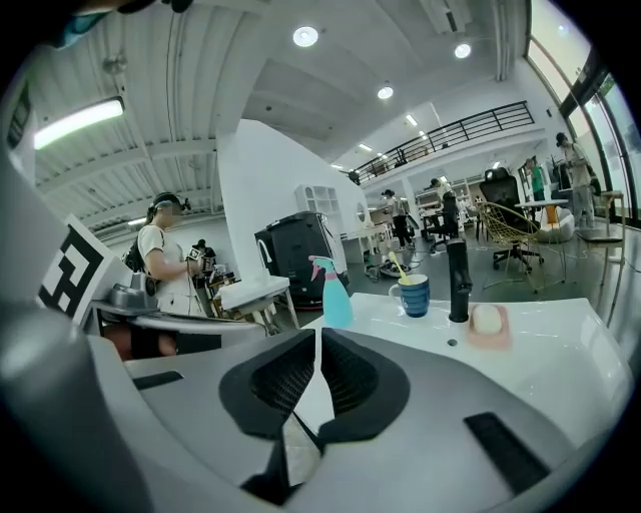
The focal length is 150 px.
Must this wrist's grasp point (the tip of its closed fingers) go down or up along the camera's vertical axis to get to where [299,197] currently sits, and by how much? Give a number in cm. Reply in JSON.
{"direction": "up", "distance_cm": 120.1}

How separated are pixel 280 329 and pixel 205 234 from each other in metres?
4.347

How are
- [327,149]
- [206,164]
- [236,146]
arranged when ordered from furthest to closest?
[327,149] > [206,164] > [236,146]

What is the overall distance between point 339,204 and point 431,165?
12.231 ft

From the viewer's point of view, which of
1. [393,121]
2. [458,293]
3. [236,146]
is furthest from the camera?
[393,121]

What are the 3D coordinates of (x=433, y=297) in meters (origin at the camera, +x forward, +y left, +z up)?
(1.162, -1.043, -0.391)

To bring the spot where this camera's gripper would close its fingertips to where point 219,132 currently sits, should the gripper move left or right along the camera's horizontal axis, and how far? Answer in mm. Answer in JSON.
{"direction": "left", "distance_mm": 1265}

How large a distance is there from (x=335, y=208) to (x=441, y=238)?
2.591 metres

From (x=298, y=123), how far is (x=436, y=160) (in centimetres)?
500.6

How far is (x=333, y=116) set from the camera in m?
4.496

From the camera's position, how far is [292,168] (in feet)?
9.765

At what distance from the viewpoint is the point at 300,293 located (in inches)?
61.83

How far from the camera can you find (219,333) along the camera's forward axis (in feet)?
0.297

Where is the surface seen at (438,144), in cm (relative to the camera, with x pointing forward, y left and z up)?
(354.9, -392.9, 360.6)

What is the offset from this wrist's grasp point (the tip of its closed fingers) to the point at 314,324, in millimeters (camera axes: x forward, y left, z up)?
(316, 4, -153)

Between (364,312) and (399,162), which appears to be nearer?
(364,312)

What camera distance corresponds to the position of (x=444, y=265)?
176.6 cm

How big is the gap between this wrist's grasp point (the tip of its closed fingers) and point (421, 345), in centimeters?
26.8

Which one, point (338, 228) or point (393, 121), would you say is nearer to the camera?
point (338, 228)

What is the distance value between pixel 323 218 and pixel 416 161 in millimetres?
4993

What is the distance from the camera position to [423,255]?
2471mm

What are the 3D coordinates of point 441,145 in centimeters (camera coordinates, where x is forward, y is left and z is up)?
(361.4, -413.6, 366.9)

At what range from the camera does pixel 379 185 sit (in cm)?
558.6

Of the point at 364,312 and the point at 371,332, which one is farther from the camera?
the point at 364,312

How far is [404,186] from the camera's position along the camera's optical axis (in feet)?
15.830

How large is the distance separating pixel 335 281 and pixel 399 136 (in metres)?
7.037

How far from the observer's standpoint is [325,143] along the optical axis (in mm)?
5799
